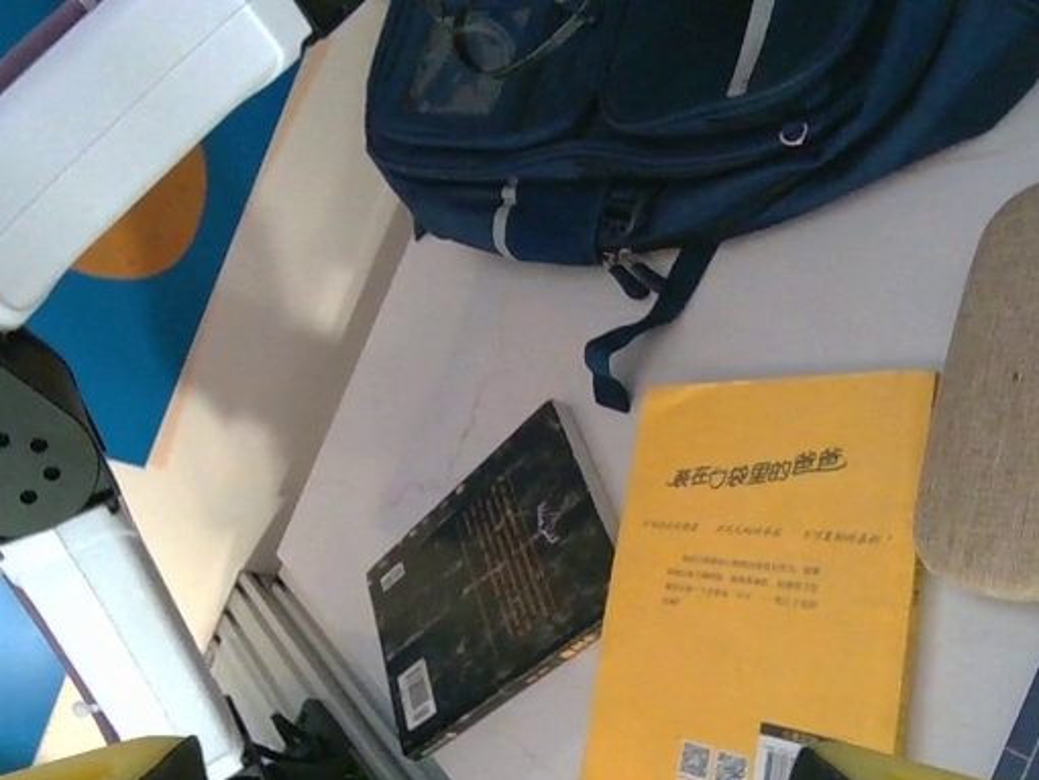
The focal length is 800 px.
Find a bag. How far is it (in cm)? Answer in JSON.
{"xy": [681, 123], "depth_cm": 40.1}
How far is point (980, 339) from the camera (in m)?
0.300
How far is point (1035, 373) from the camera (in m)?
0.281
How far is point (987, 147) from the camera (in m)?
0.347
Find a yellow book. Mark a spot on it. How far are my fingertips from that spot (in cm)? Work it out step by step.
Where the fingertips would meet: at (496, 775), depth: about 9.4 cm
Yellow book: at (762, 575), depth: about 36.0 cm
Ahead = object depth - fingertip depth = 36.0 - 9.4 = 26.6 cm
Right of the fingertips: about 12.4 cm
Down from the fingertips: about 0.5 cm
Distance = sqrt(ahead^2 + right^2 + down^2) = sqrt(26.6^2 + 12.4^2 + 0.5^2) = 29.4 cm
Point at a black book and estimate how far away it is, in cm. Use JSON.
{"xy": [491, 595], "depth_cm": 49.7}
